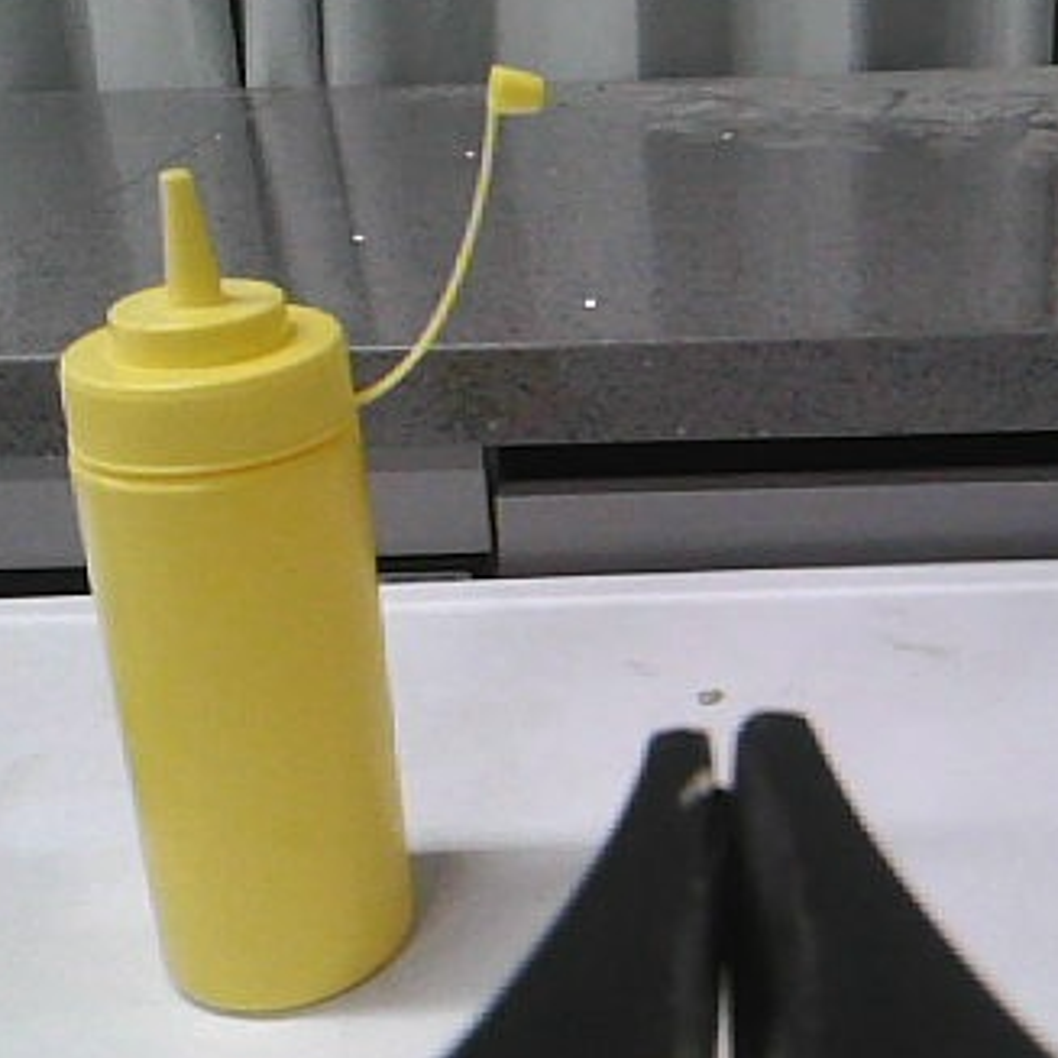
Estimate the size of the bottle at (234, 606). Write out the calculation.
True size: about 19.6 cm
Opposite edges: (182, 168), (282, 1007)
Size in the image = sqrt((282 - 182)^2 + (1007 - 168)^2) = 845 px
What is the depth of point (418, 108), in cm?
104.0
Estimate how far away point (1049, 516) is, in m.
0.607
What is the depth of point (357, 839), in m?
0.362
